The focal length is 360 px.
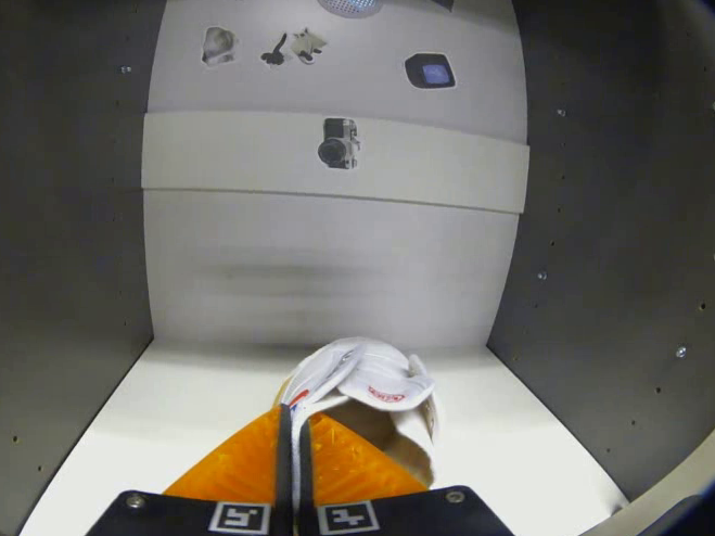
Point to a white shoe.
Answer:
(369, 383)

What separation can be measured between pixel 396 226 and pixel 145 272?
8.65 inches

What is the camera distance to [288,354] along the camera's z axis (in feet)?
1.001

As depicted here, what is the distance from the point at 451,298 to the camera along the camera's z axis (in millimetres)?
325

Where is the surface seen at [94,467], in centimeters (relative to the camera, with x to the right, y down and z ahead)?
(-14.3, 13.6, 13.0)

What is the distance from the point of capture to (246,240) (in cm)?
27.4

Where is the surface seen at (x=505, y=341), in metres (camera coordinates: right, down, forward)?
(0.147, 0.081, 0.322)

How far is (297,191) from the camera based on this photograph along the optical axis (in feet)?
0.881

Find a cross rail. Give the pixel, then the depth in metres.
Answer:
(244, 155), 0.252 metres

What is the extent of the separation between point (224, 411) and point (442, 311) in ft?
0.704

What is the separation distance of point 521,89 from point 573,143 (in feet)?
0.309

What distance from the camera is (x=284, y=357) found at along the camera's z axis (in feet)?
0.984

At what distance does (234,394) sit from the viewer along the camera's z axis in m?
0.241

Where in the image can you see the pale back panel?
(331, 258)

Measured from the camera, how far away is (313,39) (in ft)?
0.769

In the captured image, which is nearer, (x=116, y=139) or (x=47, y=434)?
(x=47, y=434)

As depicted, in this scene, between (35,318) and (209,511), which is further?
(35,318)

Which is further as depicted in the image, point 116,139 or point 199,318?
point 199,318

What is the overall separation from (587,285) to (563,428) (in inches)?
5.06

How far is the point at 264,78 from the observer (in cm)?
23.7
